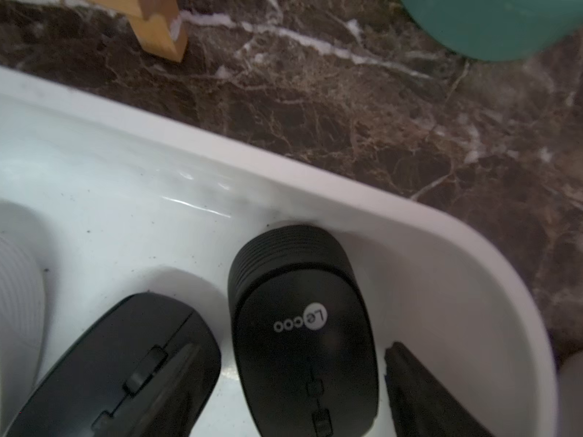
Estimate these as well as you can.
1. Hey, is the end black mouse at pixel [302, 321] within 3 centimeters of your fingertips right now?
yes
